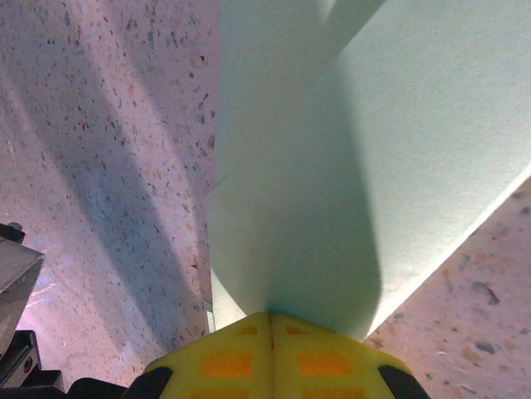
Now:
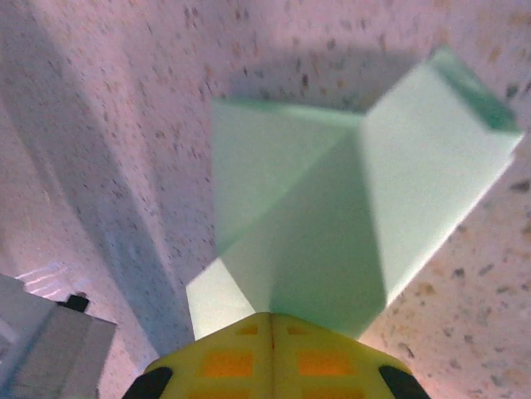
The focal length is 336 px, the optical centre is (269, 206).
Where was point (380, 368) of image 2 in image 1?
on the gripper
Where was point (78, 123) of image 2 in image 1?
[39, 40]
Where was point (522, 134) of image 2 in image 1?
out of view
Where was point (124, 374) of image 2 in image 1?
[95, 353]
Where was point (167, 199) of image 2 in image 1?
[144, 119]
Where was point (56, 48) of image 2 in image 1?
out of view
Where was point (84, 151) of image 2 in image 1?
[47, 77]
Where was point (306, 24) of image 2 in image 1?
out of view
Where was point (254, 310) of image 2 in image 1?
moved
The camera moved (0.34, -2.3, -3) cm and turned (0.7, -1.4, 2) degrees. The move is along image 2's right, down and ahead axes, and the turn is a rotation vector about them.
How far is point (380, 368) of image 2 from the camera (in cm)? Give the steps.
Same point in image 1: it moves with the camera, so can't triangulate
Estimated depth ≈ 6.2 cm
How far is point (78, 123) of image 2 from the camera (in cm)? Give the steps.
Same point in image 1: (39, 40)
Lens distortion: small
With the camera's turn undone = (39, 40) rotated by (-0.7, 1.4, -2) degrees = (47, 56)
Disparity in y = 56 − 123 = -67 px
Pixels from centre = 56 − 206 = -150 px
Depth = (focal length × move down − pixels from centre × move ahead) / disparity = (336 × (-2.3) − (-150) × (-3)) / (-67) = (-772.8 − 450) / (-67) = -1222.8 / (-67) = 18.3 cm
